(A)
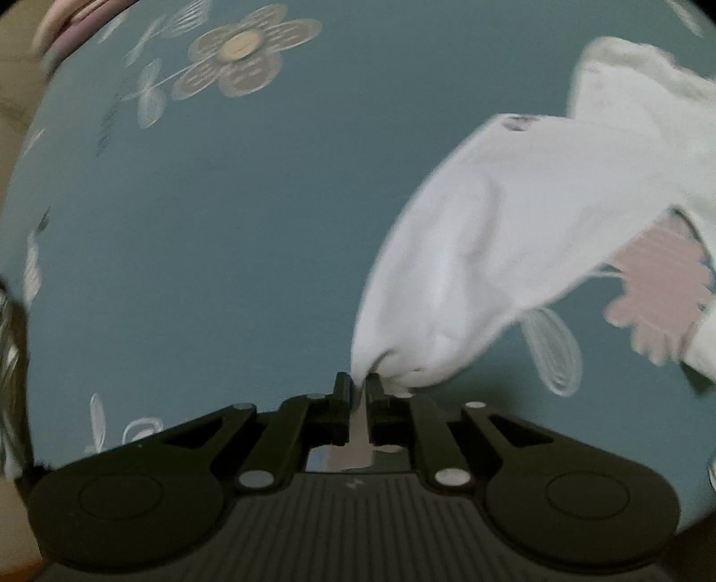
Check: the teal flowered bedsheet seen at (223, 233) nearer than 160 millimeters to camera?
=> No
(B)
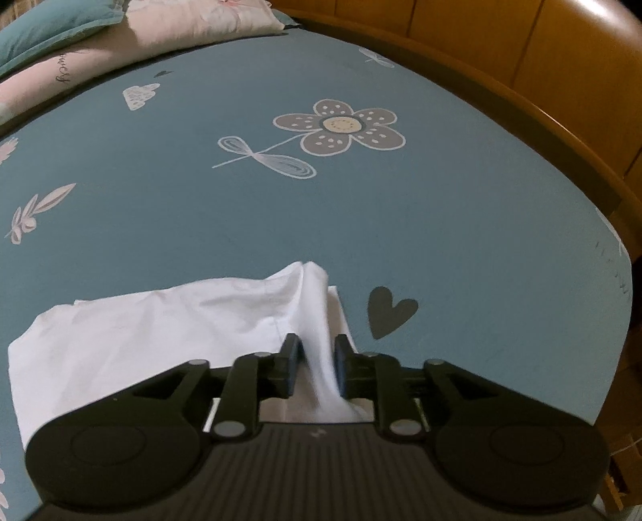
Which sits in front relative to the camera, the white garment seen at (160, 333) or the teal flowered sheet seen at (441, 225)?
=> The white garment
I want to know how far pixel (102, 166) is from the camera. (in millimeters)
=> Approximately 283 millimeters
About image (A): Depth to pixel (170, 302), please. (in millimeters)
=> Approximately 282 millimeters
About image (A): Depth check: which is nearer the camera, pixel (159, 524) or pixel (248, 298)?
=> Pixel (159, 524)
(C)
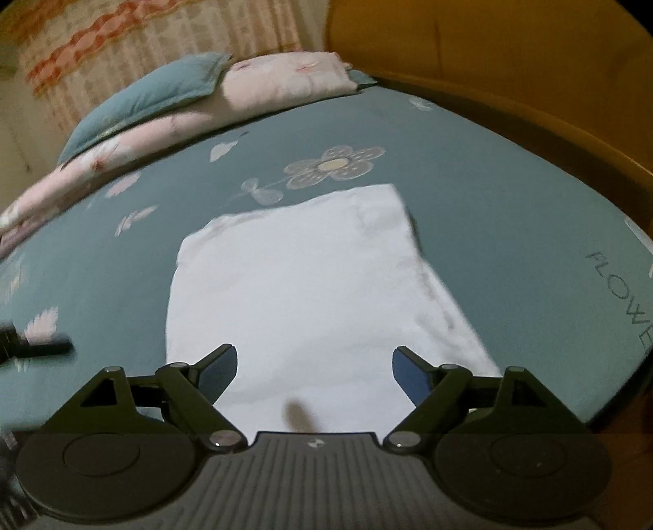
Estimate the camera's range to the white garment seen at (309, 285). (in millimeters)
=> Approximately 225 millimeters
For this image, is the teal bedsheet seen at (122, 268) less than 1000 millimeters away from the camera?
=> Yes
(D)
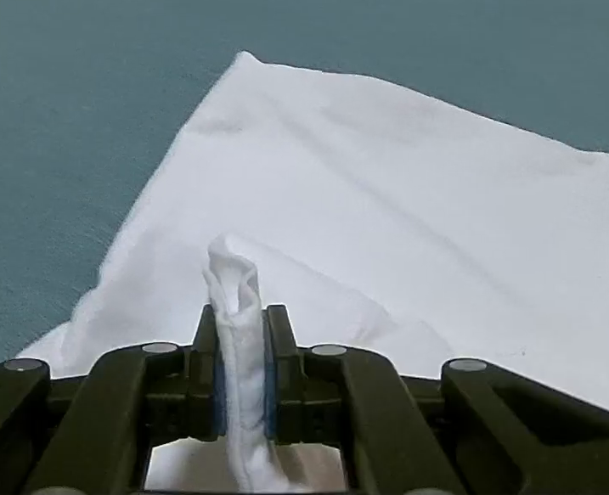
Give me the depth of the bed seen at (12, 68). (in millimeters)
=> Approximately 244 millimeters
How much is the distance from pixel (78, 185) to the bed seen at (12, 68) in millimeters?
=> Approximately 78 millimeters
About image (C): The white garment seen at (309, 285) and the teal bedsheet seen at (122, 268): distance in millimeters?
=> Approximately 327 millimeters
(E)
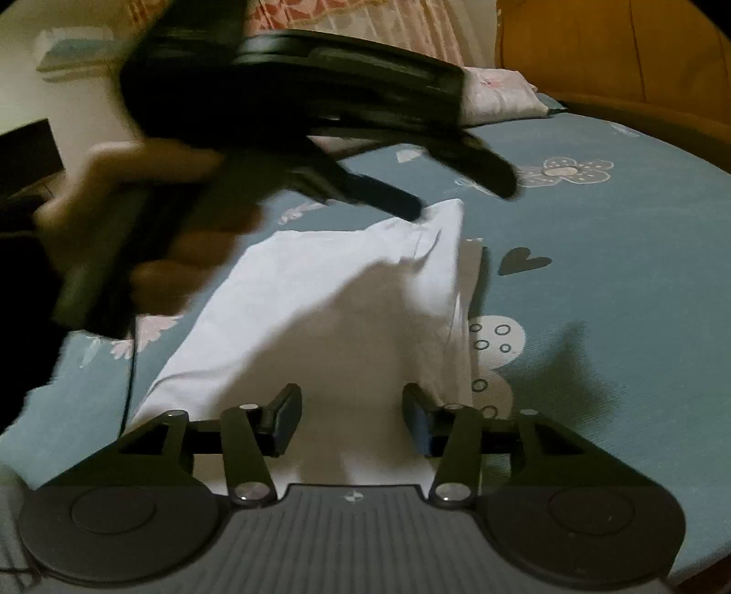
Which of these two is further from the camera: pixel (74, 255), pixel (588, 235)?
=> Pixel (588, 235)
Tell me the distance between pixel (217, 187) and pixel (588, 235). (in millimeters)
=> Approximately 271 millimeters
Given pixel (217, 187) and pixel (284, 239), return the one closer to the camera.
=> Pixel (217, 187)
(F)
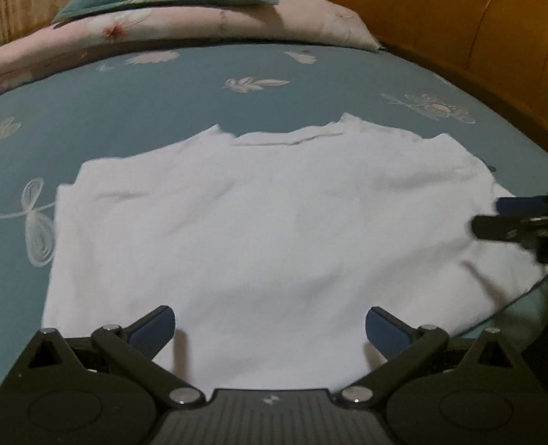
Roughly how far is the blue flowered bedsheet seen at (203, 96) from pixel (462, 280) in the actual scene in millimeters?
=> Approximately 428 millimeters
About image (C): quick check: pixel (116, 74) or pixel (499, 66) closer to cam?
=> Pixel (499, 66)
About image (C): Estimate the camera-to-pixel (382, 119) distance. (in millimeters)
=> Approximately 560 millimeters
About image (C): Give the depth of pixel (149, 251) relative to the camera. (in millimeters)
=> Approximately 397 millimeters
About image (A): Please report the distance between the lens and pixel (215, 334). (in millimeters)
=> Approximately 268 millimeters
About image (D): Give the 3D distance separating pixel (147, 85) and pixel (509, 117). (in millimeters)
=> Approximately 153 millimeters
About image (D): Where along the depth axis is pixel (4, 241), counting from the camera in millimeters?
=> Approximately 197 millimeters
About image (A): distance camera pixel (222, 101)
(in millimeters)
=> Approximately 289 millimeters
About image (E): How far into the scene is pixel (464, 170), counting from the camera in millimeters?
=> Approximately 129 millimeters
